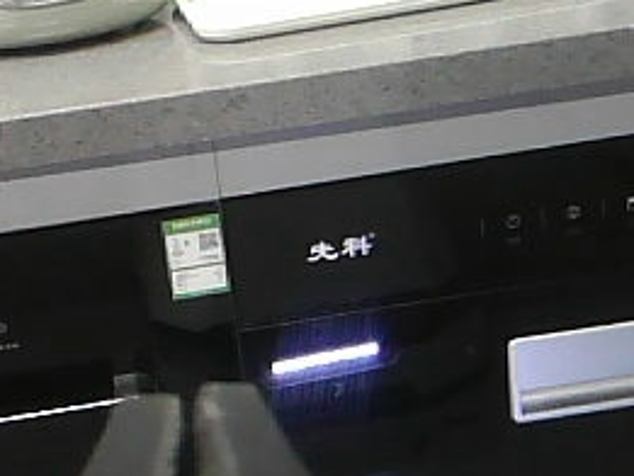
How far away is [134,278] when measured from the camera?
90.7cm

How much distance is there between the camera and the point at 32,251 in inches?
34.83

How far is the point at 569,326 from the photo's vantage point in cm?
99.0

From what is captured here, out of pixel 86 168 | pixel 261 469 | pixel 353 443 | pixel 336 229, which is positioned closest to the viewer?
pixel 261 469

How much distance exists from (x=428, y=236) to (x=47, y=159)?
0.296 m

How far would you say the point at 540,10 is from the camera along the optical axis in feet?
3.173

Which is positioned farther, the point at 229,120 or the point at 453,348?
the point at 453,348

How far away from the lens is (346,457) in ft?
3.263

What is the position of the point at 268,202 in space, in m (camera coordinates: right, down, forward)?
(-0.036, -0.026, 0.906)

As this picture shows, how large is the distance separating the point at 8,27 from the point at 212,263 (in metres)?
0.283

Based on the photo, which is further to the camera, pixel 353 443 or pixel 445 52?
pixel 353 443

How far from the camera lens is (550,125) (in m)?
0.921

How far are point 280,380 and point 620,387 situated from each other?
276mm

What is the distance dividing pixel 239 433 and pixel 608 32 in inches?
32.59

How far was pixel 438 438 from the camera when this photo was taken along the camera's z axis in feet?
3.296

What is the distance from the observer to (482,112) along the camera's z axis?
35.63 inches

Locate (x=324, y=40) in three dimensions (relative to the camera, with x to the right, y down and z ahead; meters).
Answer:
(0.006, -0.156, 0.956)

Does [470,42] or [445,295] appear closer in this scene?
[470,42]

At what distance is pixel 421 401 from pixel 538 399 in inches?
3.73

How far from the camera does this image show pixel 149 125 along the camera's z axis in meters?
0.855

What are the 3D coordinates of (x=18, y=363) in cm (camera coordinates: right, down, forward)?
(-22.8, 9.7, 91.4)

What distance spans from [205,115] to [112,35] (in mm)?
251

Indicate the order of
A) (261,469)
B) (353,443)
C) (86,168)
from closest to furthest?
(261,469) < (86,168) < (353,443)
